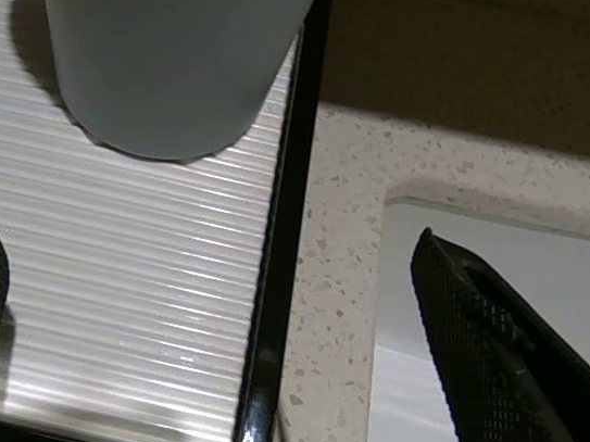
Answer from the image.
- How far does the camera sit from the grey cup seen at (177, 10) in meters? Answer in JSON.
- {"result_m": 0.144}
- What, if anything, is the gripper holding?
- The gripper isn't holding anything.
- Of pixel (73, 245) and pixel (473, 48), which has the smaller depth? Answer in JSON.
- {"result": "pixel (73, 245)"}
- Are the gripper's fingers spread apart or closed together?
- Spread apart
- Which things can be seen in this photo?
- A grey cup-like container, a ridged silvery surface with a black edge, a speckled countertop, part of a white basin and black gripper fingers are in view.
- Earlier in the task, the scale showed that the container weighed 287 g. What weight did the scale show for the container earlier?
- The scale showed 287 g.
- Where along the depth axis is pixel (83, 125), counting from the camera in meters? Answer in JSON.
- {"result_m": 0.185}
